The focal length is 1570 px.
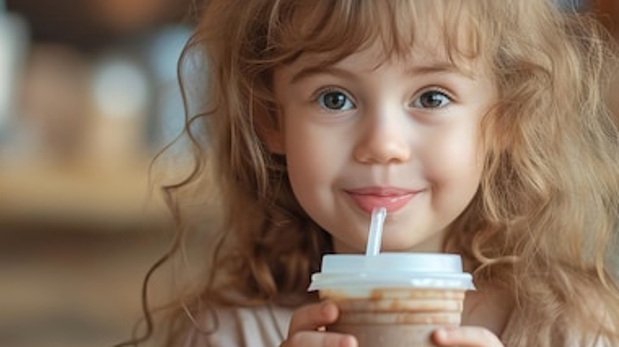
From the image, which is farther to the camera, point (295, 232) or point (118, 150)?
point (118, 150)

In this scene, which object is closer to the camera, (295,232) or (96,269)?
(295,232)

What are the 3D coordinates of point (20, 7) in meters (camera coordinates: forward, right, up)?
(6.35, -1.17, 0.67)

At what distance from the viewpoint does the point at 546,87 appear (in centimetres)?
156

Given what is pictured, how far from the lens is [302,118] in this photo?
1.48 meters

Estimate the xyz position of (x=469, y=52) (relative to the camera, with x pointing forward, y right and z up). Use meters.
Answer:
(1.48, 0.15, 0.11)

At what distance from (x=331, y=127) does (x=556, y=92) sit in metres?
0.26

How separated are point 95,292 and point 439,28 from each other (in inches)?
136

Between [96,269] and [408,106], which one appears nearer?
[408,106]

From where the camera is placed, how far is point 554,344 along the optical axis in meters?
1.57

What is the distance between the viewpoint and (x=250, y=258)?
5.60 ft

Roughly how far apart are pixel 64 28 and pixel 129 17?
333 mm

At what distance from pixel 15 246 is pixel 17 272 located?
0.08 meters

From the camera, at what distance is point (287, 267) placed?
170 cm

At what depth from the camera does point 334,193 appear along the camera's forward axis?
1.47m

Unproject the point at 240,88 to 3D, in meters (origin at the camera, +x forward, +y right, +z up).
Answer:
(1.60, -0.07, 0.09)

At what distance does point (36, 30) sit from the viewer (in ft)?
20.4

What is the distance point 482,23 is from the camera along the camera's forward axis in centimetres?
149

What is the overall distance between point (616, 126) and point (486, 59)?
0.26 m

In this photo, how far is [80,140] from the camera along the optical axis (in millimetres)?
4842

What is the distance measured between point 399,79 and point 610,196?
333mm
